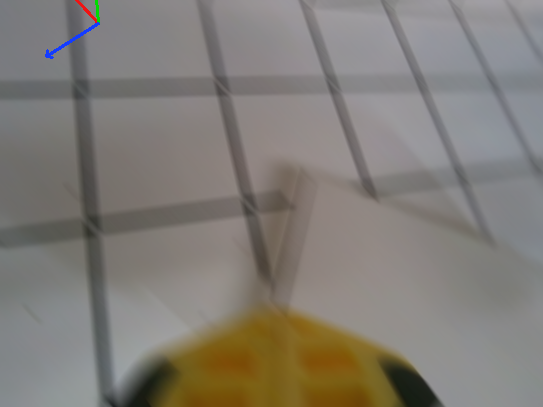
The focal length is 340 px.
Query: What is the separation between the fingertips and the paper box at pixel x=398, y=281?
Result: 18.5 centimetres
